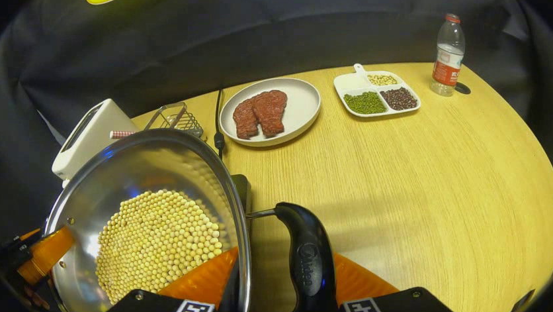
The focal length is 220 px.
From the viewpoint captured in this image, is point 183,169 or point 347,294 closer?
point 347,294

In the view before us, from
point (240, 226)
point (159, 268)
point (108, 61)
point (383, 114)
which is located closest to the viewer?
point (240, 226)

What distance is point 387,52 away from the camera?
45.0 centimetres

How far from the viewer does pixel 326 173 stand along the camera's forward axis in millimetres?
318

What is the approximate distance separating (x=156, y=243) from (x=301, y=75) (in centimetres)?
52.3

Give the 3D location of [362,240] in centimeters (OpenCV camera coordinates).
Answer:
(11.0, 12.0, 23.5)

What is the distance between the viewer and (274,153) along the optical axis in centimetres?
37.1

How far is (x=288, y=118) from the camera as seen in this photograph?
0.41m

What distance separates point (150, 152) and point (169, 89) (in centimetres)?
44.6

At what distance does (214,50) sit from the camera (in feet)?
1.50

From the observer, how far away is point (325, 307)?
0.230 feet

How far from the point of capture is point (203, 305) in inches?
2.39

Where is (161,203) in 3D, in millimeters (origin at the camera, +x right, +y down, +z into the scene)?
(-125, 58, 202)

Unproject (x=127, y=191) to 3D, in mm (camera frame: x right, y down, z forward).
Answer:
(-178, 46, 207)

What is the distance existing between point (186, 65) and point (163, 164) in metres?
0.43

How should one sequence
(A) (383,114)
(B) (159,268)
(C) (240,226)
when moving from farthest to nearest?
(A) (383,114)
(B) (159,268)
(C) (240,226)

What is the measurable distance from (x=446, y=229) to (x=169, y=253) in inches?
13.08

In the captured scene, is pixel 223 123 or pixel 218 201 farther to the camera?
pixel 223 123

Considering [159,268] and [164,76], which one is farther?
[164,76]

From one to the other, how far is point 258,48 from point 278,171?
1.169ft

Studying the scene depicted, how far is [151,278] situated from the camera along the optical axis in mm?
142

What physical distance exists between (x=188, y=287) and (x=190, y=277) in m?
0.01

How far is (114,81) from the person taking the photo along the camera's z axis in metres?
0.45
